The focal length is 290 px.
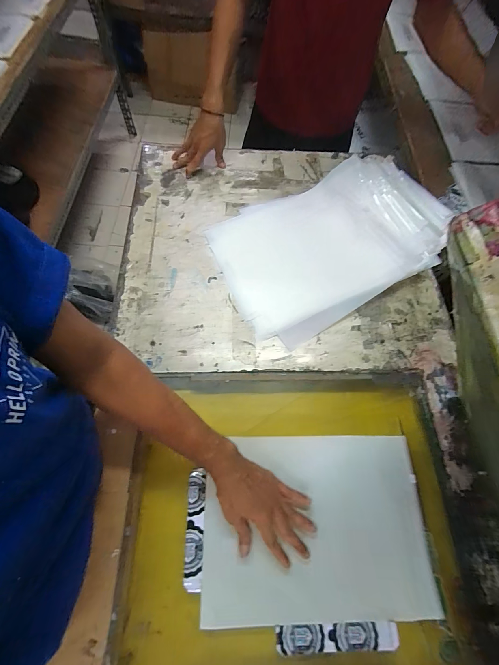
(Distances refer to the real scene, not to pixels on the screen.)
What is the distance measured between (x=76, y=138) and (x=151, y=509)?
1567 millimetres

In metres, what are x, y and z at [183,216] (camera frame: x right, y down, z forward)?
(-0.157, -0.279, 0.692)

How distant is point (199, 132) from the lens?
71.6 cm

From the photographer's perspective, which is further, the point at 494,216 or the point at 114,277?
the point at 114,277

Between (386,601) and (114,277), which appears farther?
(114,277)

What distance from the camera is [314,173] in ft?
2.52

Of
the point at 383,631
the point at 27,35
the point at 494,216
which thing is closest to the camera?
the point at 494,216

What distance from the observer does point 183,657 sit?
1.369 ft

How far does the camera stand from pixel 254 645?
17.02 inches

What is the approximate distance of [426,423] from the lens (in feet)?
1.76

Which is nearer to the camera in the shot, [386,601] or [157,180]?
[386,601]

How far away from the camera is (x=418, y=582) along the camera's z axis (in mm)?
422

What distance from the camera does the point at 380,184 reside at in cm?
66.2

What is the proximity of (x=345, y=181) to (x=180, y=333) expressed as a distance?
20.32 inches

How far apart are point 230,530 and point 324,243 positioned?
0.58 meters

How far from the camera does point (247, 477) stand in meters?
0.42

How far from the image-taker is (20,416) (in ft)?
0.67

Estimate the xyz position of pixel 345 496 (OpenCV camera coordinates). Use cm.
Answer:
(15.9, 27.2, 48.0)

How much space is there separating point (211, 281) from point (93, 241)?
50.18 inches

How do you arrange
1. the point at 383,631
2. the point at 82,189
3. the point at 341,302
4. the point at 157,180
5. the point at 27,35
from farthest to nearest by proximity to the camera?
the point at 82,189
the point at 27,35
the point at 157,180
the point at 341,302
the point at 383,631

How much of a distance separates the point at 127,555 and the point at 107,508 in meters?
0.07

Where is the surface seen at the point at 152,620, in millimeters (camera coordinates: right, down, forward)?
(-134, 399, 401)

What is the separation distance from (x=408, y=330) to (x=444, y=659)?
527mm
